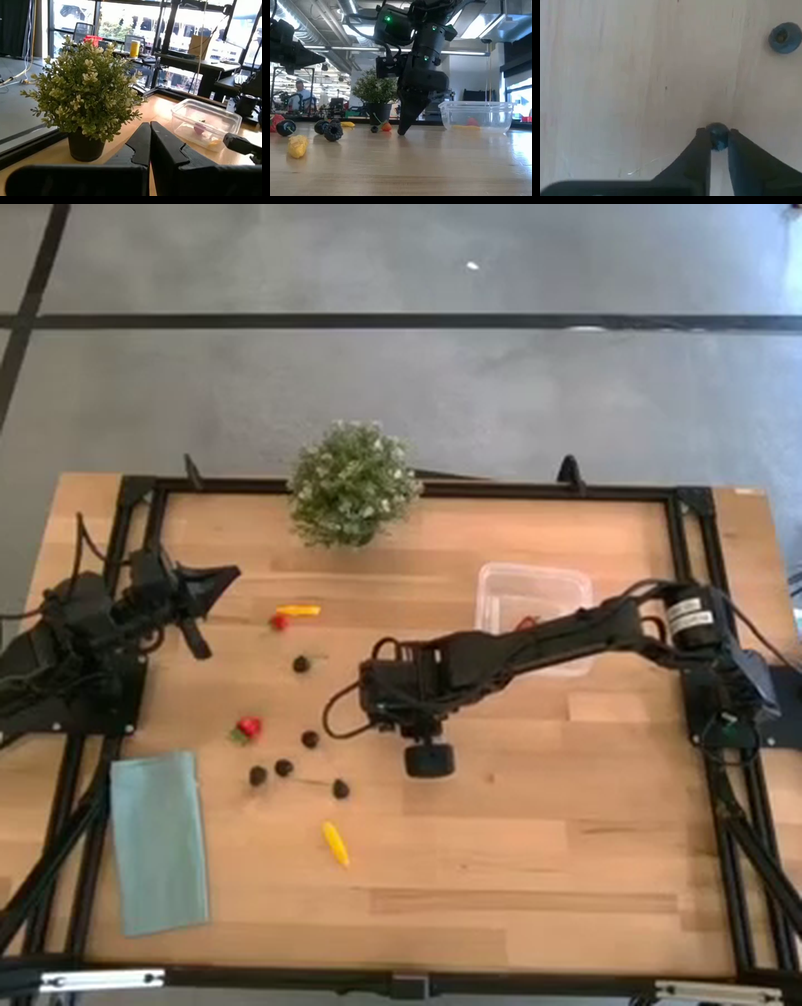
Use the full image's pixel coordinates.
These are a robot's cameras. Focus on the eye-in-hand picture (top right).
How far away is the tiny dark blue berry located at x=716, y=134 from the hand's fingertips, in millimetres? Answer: 7 mm
